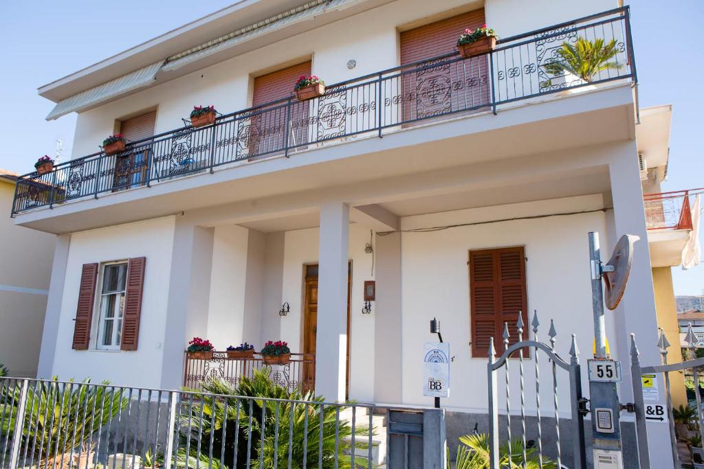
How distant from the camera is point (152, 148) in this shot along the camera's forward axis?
9.62 metres

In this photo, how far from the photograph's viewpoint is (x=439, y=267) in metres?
8.94

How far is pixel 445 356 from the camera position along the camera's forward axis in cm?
534

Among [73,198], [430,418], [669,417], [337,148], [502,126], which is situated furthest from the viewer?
[73,198]

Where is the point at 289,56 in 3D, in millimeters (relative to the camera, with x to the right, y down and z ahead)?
(-1163, -3292, 9586)

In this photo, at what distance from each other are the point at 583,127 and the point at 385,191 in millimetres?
2832

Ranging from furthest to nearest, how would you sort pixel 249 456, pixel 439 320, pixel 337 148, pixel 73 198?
pixel 73 198 → pixel 439 320 → pixel 337 148 → pixel 249 456

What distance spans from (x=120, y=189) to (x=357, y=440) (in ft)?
21.7

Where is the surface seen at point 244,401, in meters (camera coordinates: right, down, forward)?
(-1.05, 1.63, 5.06)

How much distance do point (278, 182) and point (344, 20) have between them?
10.4 ft

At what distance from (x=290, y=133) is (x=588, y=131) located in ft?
13.8

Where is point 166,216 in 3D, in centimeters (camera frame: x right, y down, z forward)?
(-365, -35, 1020)

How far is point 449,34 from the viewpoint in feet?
27.0

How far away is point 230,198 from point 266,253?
222 cm

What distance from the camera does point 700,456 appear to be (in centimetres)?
665

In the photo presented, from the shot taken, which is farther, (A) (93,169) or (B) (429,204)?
(A) (93,169)

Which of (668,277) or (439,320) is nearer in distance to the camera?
(439,320)

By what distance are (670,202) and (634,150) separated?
3196 mm

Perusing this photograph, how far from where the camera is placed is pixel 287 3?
9.09 m

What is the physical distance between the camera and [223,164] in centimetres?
846

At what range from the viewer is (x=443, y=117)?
6.99 meters

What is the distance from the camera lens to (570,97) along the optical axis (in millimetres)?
5906
